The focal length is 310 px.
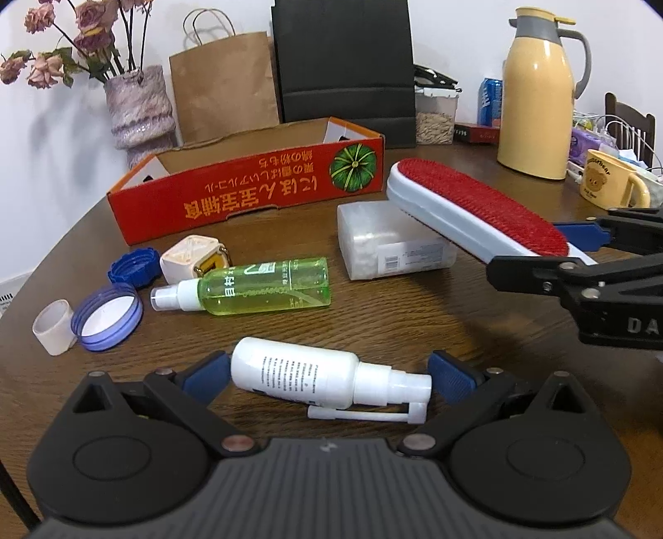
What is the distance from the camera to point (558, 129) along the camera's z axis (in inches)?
14.25

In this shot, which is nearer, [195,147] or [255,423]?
[255,423]

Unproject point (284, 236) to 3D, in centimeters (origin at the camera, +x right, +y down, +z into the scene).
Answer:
(-4.4, -3.8, 29.5)

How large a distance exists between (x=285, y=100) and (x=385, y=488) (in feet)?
1.86

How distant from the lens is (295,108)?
493mm

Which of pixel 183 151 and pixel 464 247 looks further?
pixel 183 151

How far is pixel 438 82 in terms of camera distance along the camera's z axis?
1.662 feet

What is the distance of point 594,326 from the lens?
85 mm

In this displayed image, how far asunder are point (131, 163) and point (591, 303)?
0.67 m

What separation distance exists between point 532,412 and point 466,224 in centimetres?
11.3

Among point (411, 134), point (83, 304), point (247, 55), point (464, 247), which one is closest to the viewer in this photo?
point (464, 247)

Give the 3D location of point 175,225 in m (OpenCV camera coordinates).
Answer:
(-0.177, -0.058, 0.320)

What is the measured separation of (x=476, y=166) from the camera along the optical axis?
0.47 metres

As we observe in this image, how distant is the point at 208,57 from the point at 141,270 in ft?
1.56

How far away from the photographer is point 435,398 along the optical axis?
139mm

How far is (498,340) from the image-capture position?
17.1 cm

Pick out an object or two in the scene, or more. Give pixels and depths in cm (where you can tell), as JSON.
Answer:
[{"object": "red cardboard box", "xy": [249, 195], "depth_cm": 32.7}, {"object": "green spray bottle", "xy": [265, 286], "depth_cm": 18.9}, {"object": "white spray bottle", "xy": [298, 373], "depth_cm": 12.9}, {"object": "white cap", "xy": [52, 328]}, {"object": "cream cube", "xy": [193, 261], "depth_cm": 20.9}, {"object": "clear box", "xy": [390, 245]}]

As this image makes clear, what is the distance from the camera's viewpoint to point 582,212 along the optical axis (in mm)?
316
